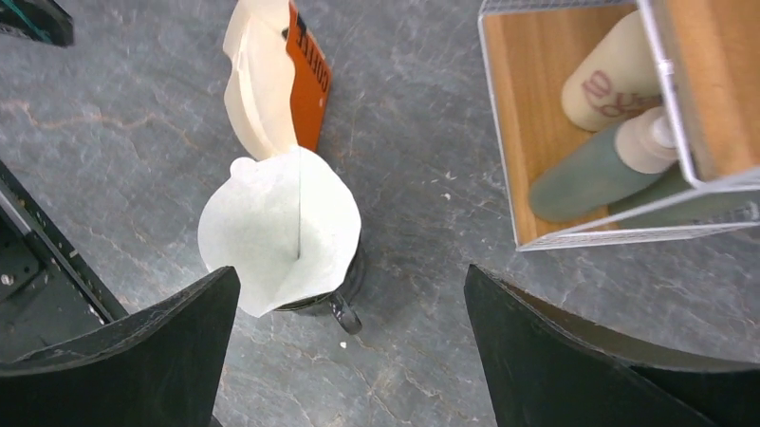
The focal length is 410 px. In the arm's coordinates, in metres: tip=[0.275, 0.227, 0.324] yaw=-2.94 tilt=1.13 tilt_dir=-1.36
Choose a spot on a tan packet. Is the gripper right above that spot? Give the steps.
Tan packet: at (273, 76)
Going straight down, the gripper lands at: (359, 312)
Gap right in the image: about -0.083 m
Gap up in the image: about 0.230 m
Image right, in the arm's axes = (cos(yaw), sin(yaw)) = (cos(-2.94), sin(-2.94)) = (-0.980, -0.200)
Image up, in the arm's axes = (-sin(yaw), cos(yaw)) = (0.200, -0.980)
Move = gap right * image right + gap up * image up = -0.083 * (-0.980, -0.200) + 0.230 * (0.200, -0.980) = (0.127, -0.209) m
Target = tip + move = (0.275, 0.227) + (0.127, -0.209) = (0.402, 0.018) m
Length of the move = sqrt(0.127^2 + (-0.209)^2) = 0.245 m
Lined up (within 0.02 m)? 0.245 >= 0.02, so no
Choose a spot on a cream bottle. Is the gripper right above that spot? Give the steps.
Cream bottle: at (615, 76)
Going straight down, the gripper lands at: (359, 312)
Gap right in the image: about 0.245 m
Gap up in the image: about 0.210 m
Image right, in the arm's axes = (cos(yaw), sin(yaw)) = (cos(-2.94), sin(-2.94)) = (-0.980, -0.200)
Image up, in the arm's axes = (-sin(yaw), cos(yaw)) = (0.200, -0.980)
Move = gap right * image right + gap up * image up = 0.245 * (-0.980, -0.200) + 0.210 * (0.200, -0.980) = (-0.198, -0.255) m
Target = tip + move = (0.275, 0.227) + (-0.198, -0.255) = (0.077, -0.028) m
Length of the move = sqrt((-0.198)^2 + (-0.255)^2) = 0.323 m
Lined up (within 0.02 m)? 0.323 >= 0.02, so no
